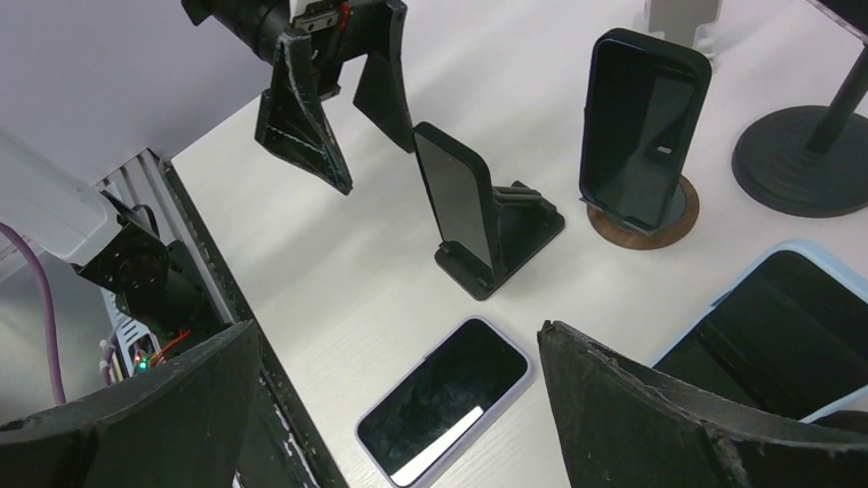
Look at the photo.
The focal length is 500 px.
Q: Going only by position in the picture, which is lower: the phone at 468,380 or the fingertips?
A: the phone at 468,380
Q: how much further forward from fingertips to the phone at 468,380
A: roughly 4.4 inches
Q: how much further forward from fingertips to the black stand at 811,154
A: roughly 10.1 inches
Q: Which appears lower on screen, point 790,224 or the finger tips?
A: the finger tips
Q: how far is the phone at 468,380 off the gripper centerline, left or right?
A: 2.2 inches to the right
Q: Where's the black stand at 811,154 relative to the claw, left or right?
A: right
